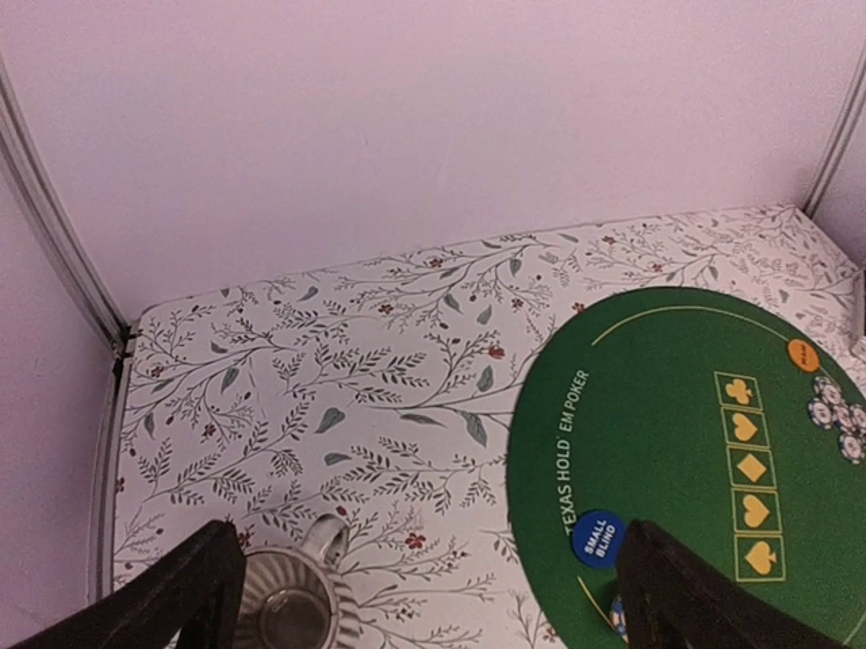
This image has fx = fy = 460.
- the blue button distance along gripper axis: 6.2 inches
- end effector lateral offset to the blue button: Right 5.3 inches
